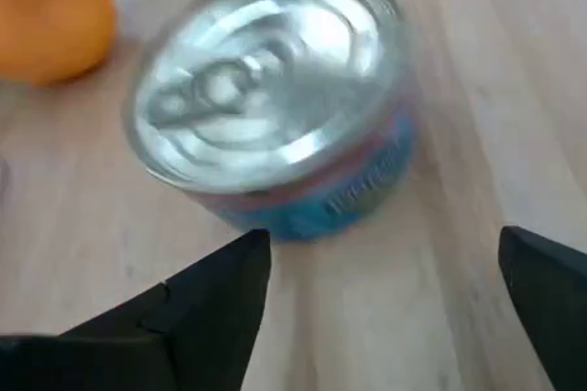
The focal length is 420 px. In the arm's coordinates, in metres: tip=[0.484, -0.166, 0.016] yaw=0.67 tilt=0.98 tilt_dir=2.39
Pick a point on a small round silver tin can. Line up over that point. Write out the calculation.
Small round silver tin can: pixel (269, 124)
Spot straight below the gripper: (393, 267)
Offset right in the image ≈ -0.023 m
Offset up in the image ≈ 0.021 m
Image right, in the arm's axes = (cos(yaw), sin(yaw)) = (cos(0.67), sin(0.67)) = (0.784, 0.621)
Image up, in the arm's axes = (-sin(yaw), cos(yaw)) = (-0.621, 0.784)
Move = offset right × image right + offset up × image up = -0.023 × (0.784, 0.621) + 0.021 × (-0.621, 0.784) = (-0.031, 0.002) m
New position = tip + move = (0.484, -0.166) + (-0.031, 0.002) = (0.453, -0.164) m
Distance to move = √((-0.031)² + 0.002²) = 0.031 m
Lined up before moving (within 0.02 m)? 0.031 ≥ 0.02, so no
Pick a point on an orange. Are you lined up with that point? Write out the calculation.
Orange: pixel (22, 9)
Spot straight below the gripper: (393, 267)
Offset right in the image ≈ -0.139 m
Offset up in the image ≈ 0.104 m
Image right, in the arm's axes = (cos(yaw), sin(yaw)) = (cos(0.67), sin(0.67)) = (0.784, 0.621)
Image up, in the arm's axes = (-sin(yaw), cos(yaw)) = (-0.621, 0.784)
Move = offset right × image right + offset up × image up = -0.139 × (0.784, 0.621) + 0.104 × (-0.621, 0.784) = (-0.174, -0.005) m
New position = tip + move = (0.484, -0.166) + (-0.174, -0.005) = (0.310, -0.171) m
Distance to move = √((-0.174)² + (-0.005)²) = 0.174 m
Lined up (within 0.02 m)? 0.174 ≥ 0.02, so no
